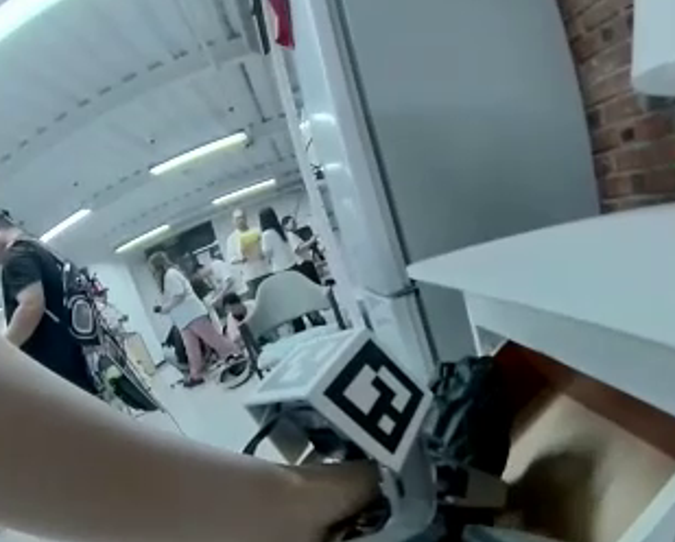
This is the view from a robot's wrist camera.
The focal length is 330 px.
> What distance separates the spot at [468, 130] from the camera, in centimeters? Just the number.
58.6
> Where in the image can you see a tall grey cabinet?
[437, 88]
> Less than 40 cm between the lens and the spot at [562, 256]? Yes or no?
yes
